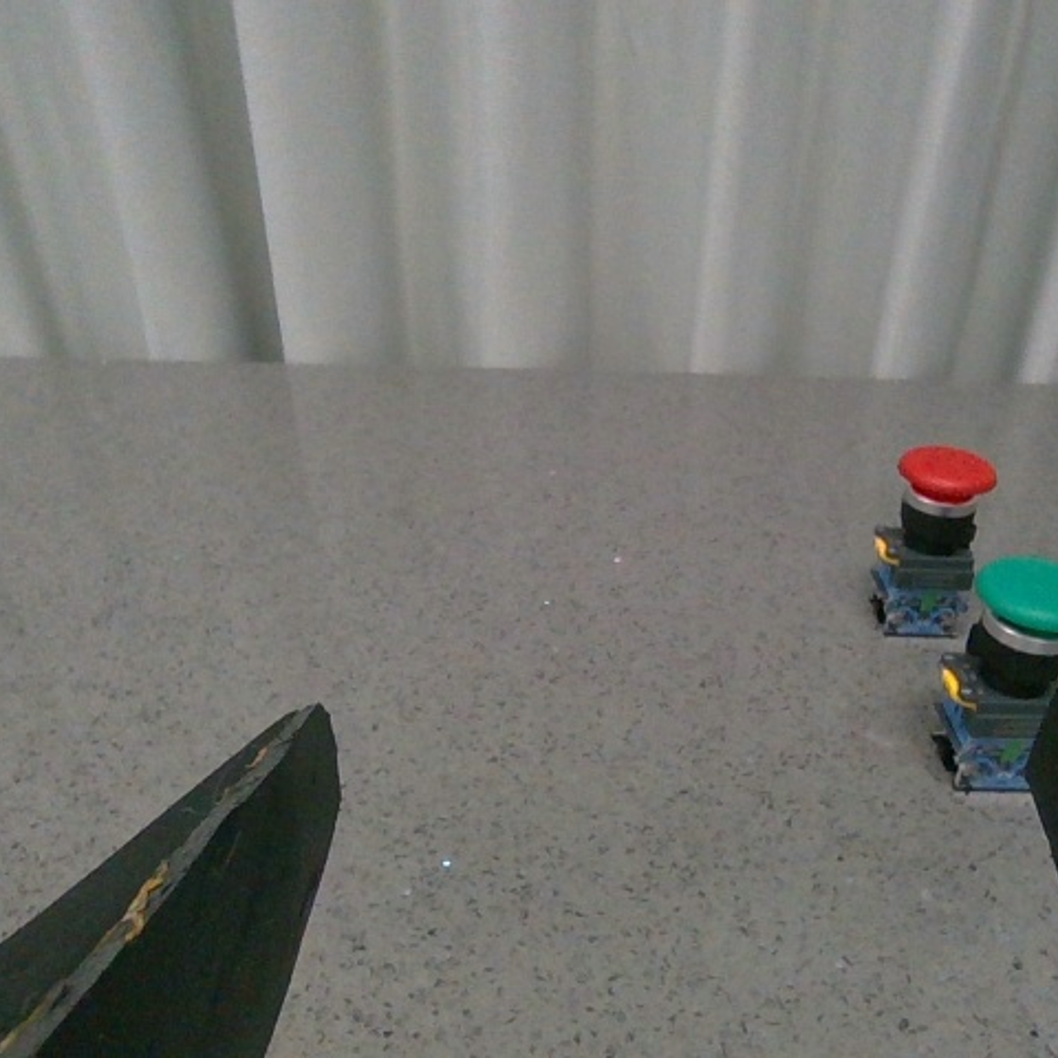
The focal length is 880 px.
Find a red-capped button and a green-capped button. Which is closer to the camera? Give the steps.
Red-capped button: at (946, 474), depth ≈ 35.0 cm
Green-capped button: at (1039, 596), depth ≈ 27.1 cm
Depths: 27.1 < 35.0
Answer: green-capped button
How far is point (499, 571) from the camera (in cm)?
42.3
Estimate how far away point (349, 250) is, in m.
0.648
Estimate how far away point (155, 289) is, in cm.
65.0
